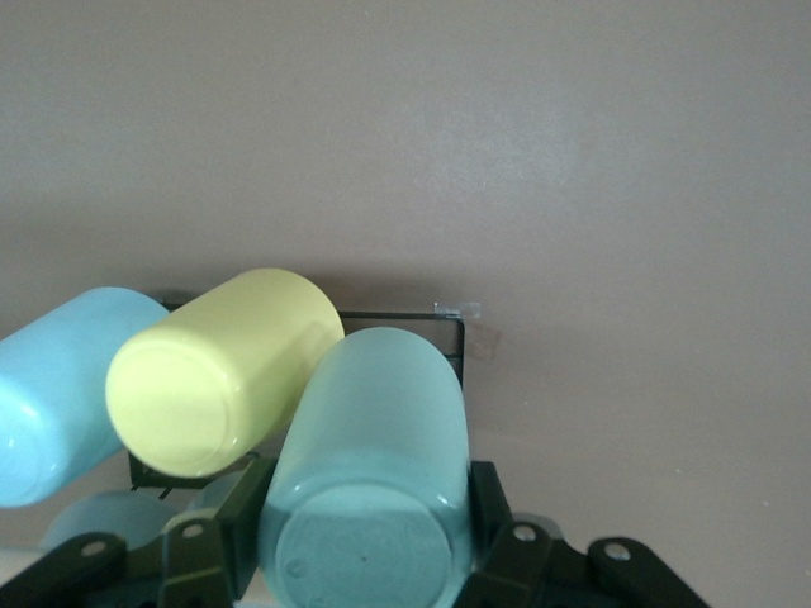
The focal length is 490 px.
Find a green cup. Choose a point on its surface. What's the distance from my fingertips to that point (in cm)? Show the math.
Where the fingertips would meet: at (376, 484), depth ~ 16.4 cm
Green cup: at (368, 474), depth ~ 11.9 cm
Ahead = object depth - fingertip depth = 11.9 - 16.4 = -4.5 cm
Right of the fingertips ~ 0.1 cm
Down from the fingertips ~ -1.9 cm
Straight-line distance = sqrt(ahead**2 + right**2 + down**2) = sqrt((-4.5)**2 + 0.1**2 + (-1.9)**2) = 4.9 cm
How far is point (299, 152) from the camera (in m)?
0.31
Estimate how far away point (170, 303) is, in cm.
32.9
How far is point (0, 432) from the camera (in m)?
0.17
